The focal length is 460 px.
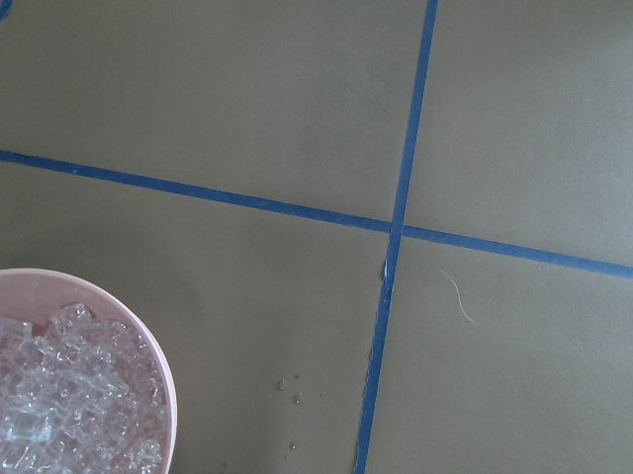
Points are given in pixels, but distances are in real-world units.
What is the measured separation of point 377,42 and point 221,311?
290mm

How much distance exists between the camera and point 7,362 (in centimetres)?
33.3

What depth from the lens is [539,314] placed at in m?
0.394

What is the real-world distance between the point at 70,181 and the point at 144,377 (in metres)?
0.189

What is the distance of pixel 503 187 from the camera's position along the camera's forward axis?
41.5cm

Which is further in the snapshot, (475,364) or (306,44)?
(306,44)

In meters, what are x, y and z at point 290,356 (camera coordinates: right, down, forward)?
(-0.023, 0.101, 0.380)

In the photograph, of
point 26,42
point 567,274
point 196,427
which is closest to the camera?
point 196,427

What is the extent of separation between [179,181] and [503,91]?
313 millimetres

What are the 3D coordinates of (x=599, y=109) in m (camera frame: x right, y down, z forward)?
(0.268, -0.120, 0.433)

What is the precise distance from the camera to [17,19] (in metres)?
0.433

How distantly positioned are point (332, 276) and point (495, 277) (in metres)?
0.142

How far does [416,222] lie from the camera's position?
15.98 inches

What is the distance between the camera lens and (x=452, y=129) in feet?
1.391

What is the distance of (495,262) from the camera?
40.1 centimetres

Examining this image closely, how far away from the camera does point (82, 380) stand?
329mm

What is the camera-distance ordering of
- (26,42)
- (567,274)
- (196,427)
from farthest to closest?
(26,42) > (567,274) > (196,427)

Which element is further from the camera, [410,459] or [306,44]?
[306,44]

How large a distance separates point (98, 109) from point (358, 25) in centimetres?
25.7

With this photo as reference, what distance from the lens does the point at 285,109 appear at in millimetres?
423

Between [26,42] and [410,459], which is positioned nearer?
[410,459]

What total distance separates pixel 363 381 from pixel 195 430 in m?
0.141

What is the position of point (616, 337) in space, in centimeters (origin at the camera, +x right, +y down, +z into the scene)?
(25.7, 8.8, 39.2)
